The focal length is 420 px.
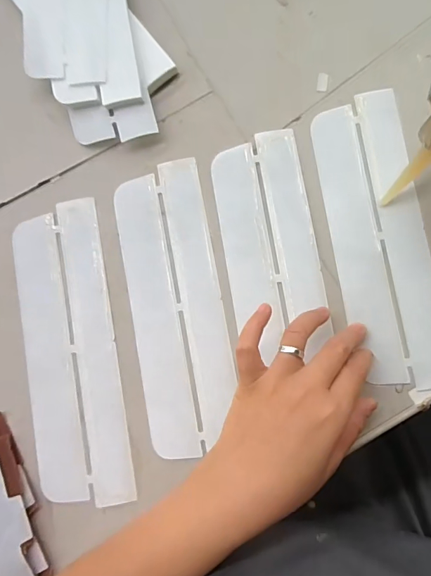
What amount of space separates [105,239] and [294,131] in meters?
0.170

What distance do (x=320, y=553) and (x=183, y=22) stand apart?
0.403 m

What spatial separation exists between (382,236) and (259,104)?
143 mm

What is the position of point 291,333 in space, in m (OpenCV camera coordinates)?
(0.047, 0.028, 0.252)

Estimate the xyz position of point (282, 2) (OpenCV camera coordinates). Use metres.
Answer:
(0.058, -0.231, 0.352)

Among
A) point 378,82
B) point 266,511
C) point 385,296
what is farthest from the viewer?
point 378,82

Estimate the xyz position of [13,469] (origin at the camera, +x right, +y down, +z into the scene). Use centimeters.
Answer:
(-14.4, 13.3, 32.2)

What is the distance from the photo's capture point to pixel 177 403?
311mm

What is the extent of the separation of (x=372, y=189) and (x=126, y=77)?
208 millimetres

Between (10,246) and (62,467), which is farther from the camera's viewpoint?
(10,246)

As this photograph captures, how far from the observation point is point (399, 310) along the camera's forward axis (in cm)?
29.3

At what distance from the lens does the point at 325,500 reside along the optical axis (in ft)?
1.354

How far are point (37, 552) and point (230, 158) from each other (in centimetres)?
31.9

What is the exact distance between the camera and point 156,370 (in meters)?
0.320

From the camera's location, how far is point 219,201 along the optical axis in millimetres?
333

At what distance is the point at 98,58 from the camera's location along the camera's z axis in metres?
0.350

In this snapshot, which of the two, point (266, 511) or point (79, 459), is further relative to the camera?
point (79, 459)

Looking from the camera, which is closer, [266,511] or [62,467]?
[266,511]

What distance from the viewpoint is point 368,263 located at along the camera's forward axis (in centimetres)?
30.5

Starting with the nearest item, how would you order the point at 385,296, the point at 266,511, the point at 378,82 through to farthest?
1. the point at 266,511
2. the point at 385,296
3. the point at 378,82

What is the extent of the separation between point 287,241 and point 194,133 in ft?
0.381

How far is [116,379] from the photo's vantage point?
326 millimetres

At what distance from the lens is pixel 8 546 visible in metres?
0.303
